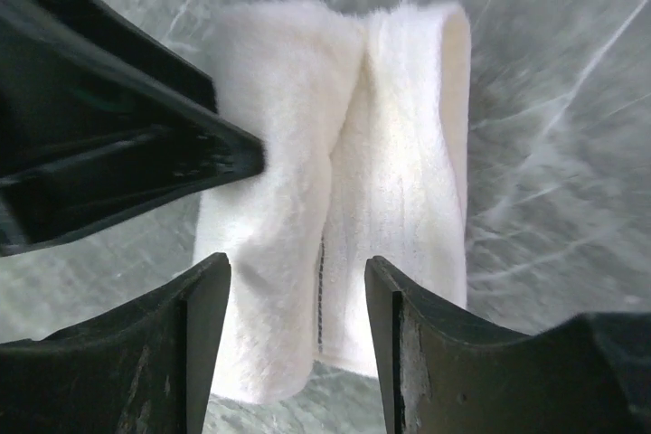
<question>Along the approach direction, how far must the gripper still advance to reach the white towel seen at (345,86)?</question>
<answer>~5.5 cm</answer>
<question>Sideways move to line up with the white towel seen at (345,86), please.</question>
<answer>1.9 cm to the right</answer>
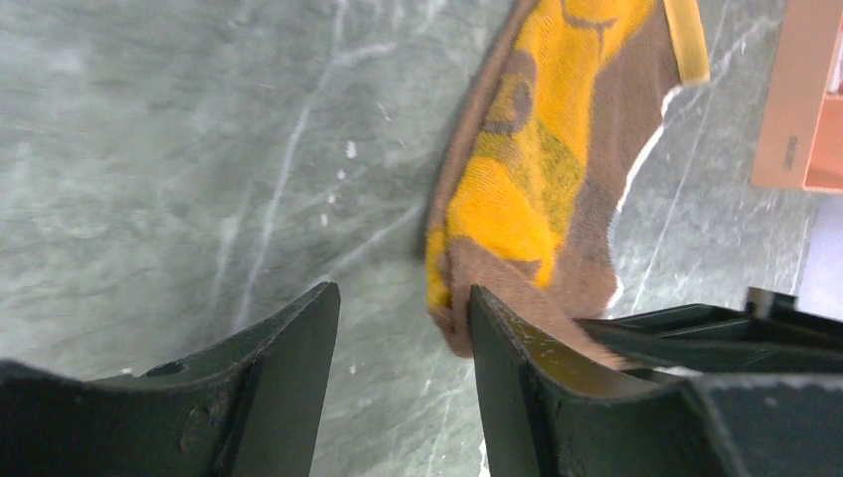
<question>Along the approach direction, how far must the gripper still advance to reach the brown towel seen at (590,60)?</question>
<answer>~13.7 cm</answer>
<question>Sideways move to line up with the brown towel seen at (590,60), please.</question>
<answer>9.5 cm to the right</answer>
